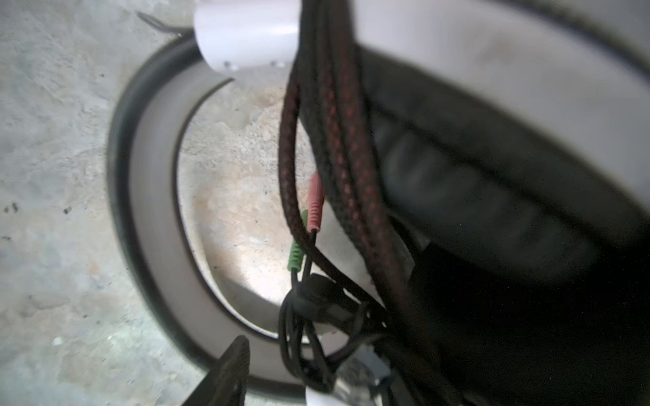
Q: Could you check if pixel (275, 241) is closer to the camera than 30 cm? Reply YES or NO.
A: YES
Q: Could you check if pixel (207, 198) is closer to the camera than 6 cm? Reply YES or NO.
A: NO
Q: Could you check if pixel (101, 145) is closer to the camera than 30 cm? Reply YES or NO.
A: YES
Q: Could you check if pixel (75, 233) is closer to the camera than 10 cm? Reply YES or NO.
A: NO
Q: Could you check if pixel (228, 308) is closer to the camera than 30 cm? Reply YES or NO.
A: YES
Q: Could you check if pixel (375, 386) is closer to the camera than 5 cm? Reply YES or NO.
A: NO
